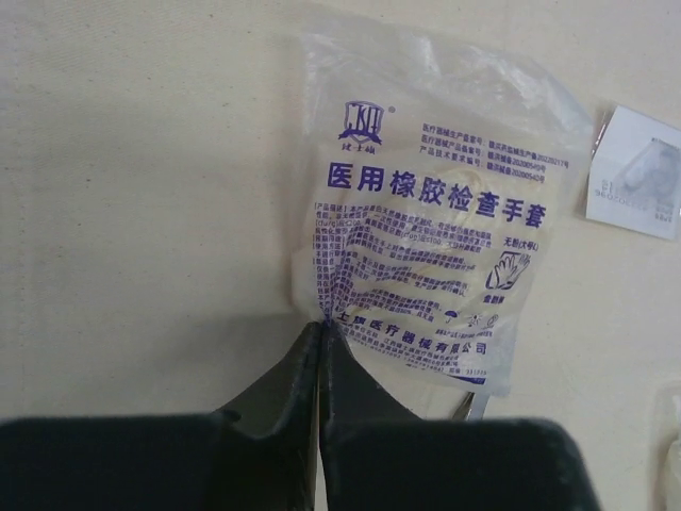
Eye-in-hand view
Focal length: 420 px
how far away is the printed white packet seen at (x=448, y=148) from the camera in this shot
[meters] 0.134 m from the camera.
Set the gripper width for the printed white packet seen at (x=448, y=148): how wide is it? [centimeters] Best guess: 8.5 cm.
